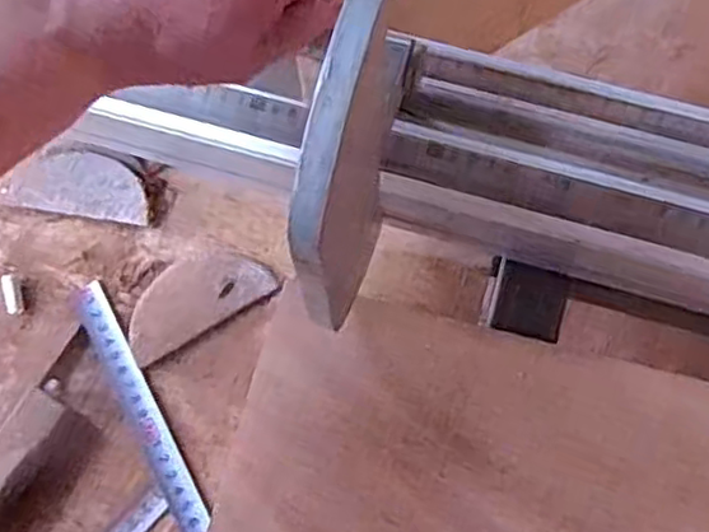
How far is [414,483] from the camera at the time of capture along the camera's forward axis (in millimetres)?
405

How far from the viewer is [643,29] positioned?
1.38 meters

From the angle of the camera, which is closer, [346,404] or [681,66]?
[346,404]

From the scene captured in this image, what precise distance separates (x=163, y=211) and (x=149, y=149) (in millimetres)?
46

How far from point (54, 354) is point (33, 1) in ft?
0.80

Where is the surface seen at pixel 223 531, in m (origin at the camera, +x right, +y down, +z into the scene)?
(-0.069, 0.139, 0.402)

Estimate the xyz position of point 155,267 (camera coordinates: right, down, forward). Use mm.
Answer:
(-124, 1, 484)

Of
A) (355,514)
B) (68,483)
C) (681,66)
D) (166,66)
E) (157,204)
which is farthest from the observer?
(681,66)

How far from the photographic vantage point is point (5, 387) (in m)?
0.47

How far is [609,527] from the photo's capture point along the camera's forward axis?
391 mm

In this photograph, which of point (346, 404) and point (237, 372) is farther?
point (237, 372)

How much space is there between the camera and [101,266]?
0.49 m

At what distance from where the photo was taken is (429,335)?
0.42 metres

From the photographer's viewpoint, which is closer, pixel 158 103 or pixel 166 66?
pixel 166 66

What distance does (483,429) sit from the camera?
1.337ft

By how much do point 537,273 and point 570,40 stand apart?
3.645 feet

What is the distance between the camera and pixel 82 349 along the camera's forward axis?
18.51 inches

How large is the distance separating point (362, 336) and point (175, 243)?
0.15 m

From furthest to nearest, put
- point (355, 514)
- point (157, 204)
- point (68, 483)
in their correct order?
1. point (157, 204)
2. point (68, 483)
3. point (355, 514)

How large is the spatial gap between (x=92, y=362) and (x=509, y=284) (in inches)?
10.04

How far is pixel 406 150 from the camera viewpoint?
16.10 inches

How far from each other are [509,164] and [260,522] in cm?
22.8

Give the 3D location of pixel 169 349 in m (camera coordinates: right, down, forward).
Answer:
(-0.112, 0.051, 0.468)
